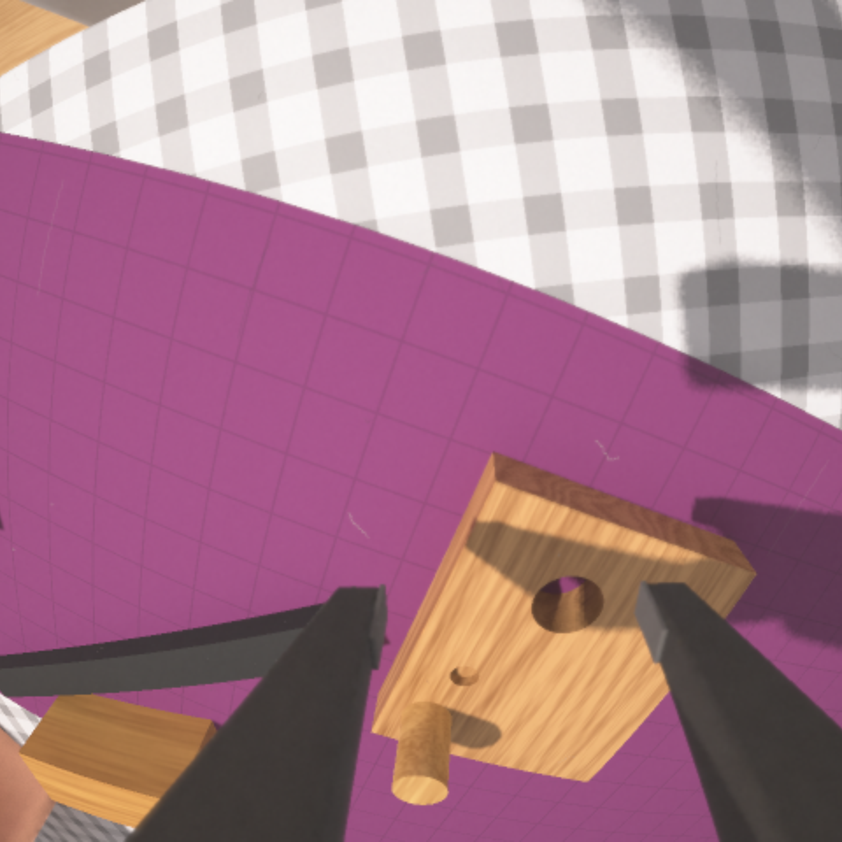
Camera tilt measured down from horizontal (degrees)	70
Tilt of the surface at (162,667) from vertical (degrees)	90
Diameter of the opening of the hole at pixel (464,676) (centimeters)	0.9
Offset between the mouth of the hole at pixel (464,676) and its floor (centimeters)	0.4
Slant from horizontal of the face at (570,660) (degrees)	0
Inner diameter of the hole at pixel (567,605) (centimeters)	2.0
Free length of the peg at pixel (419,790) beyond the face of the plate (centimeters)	2.9
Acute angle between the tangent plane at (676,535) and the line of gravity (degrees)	0
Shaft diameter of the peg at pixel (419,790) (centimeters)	1.6
